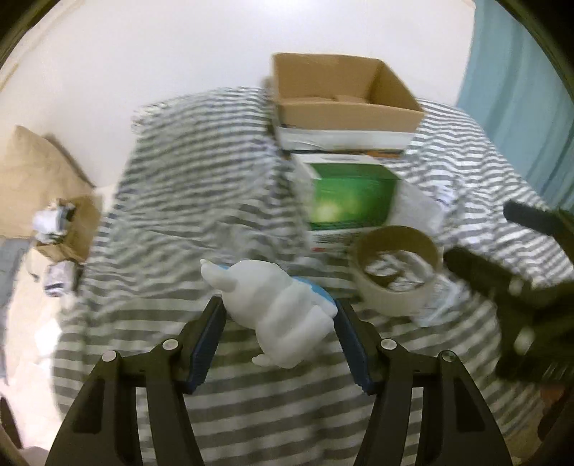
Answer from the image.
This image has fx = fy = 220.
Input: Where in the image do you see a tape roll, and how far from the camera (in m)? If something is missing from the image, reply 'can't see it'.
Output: (396,272), 0.186 meters
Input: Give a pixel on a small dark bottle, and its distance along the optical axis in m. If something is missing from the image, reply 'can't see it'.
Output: can't see it
